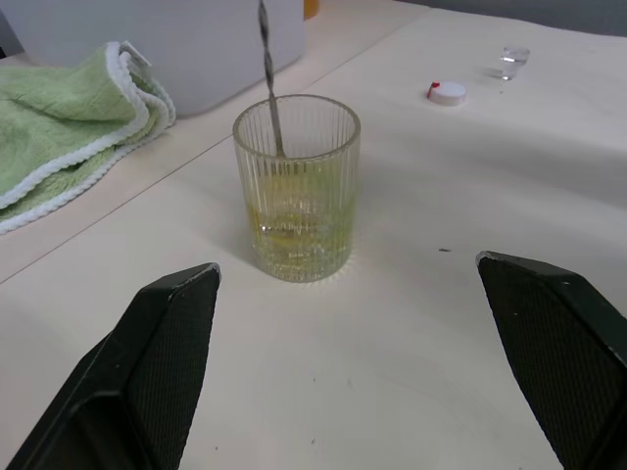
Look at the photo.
Query: Which is nearer to the camera, would you say: the spot at (125, 348) or the spot at (592, 37)?
Result: Comparing the spot at (125, 348) with the spot at (592, 37), the nearer to the camera is the spot at (125, 348).
Query: Can you tell how far the spot at (346, 183) is from the camera?
Result: From where the picture was taken, the spot at (346, 183) is about 208mm away.
Query: Depth reading at the spot at (167, 182)?
Result: Along the camera's viewing axis, the spot at (167, 182) is 322mm out.
Query: which of the spot at (369, 266) and the spot at (195, 272) does the camera see from farther away
Result: Of the spot at (369, 266) and the spot at (195, 272), the more distant from the viewpoint is the spot at (369, 266).
Query: The spot at (66, 116) — depth?
Result: Seen from the camera, the spot at (66, 116) lies at a depth of 311mm.
Query: Measure how far the spot at (66, 116) and the spot at (346, 183) are from each other.
Result: The distance of the spot at (66, 116) from the spot at (346, 183) is about 251mm.
